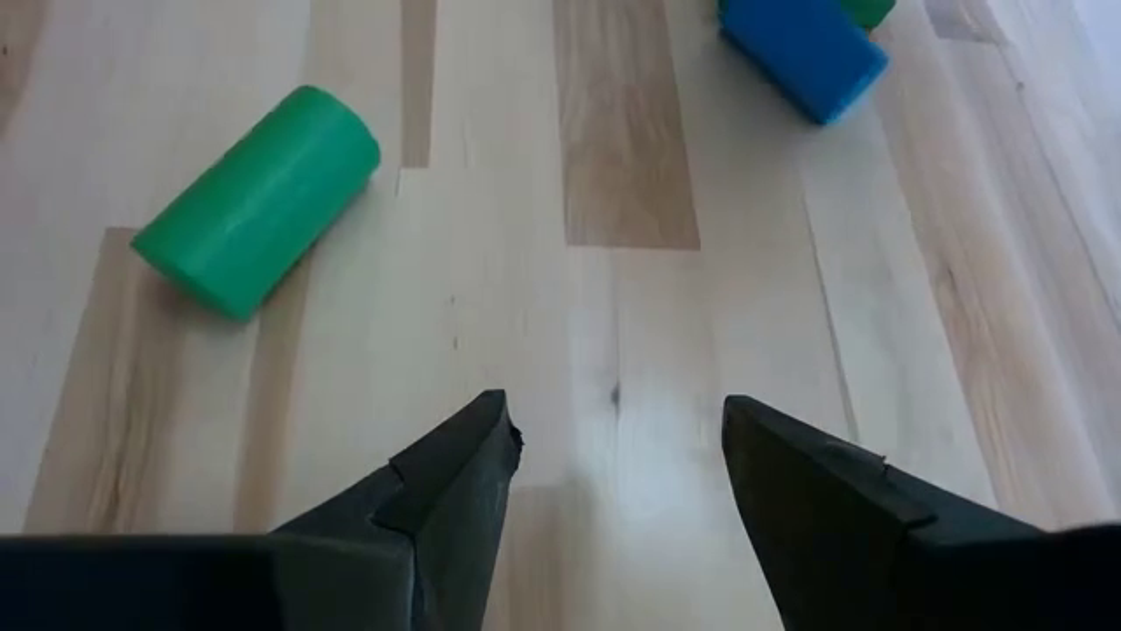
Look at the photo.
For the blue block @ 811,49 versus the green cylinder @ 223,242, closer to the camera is the green cylinder.
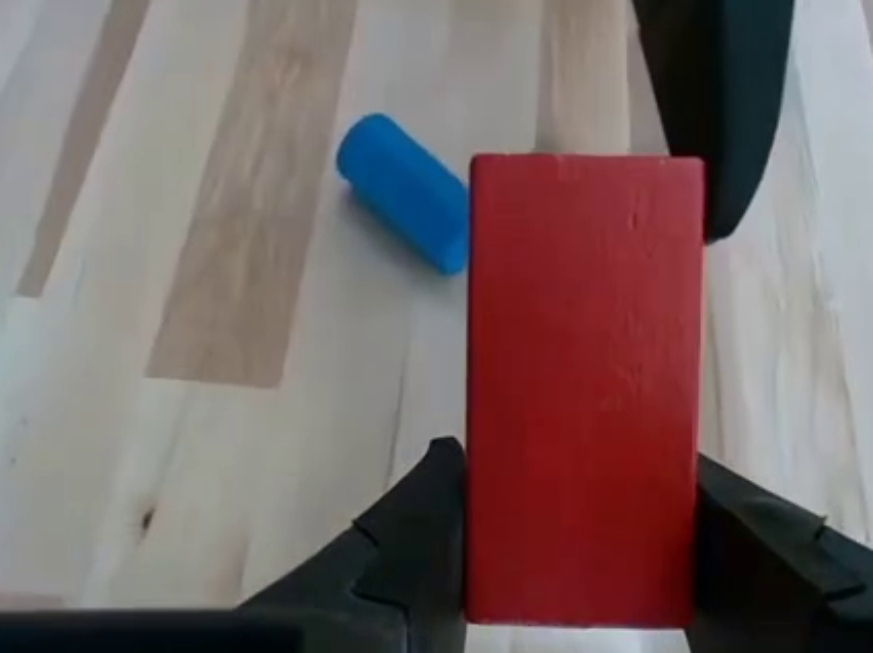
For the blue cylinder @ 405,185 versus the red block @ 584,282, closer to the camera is the red block.
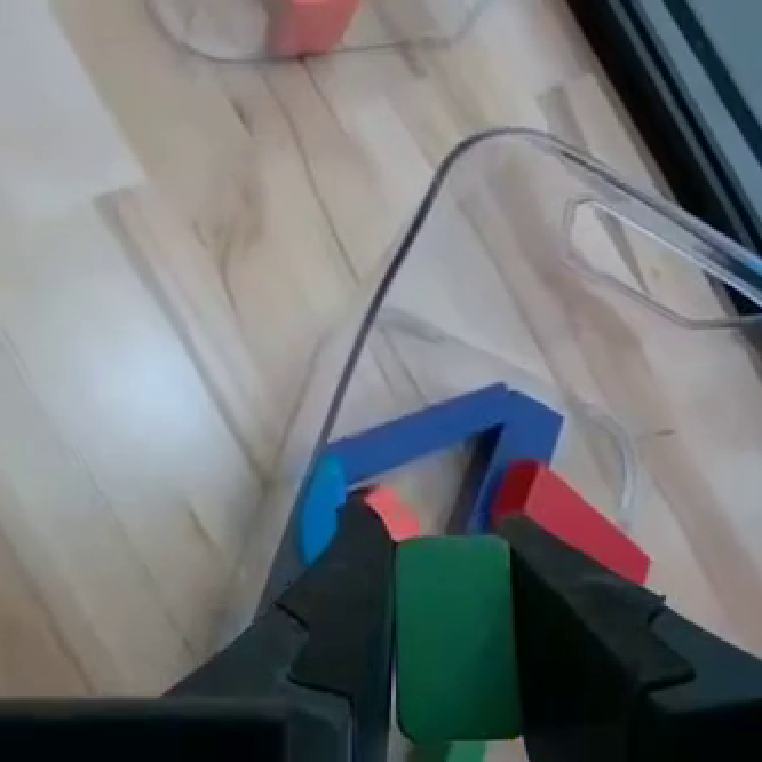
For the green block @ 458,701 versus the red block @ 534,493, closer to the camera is the green block.
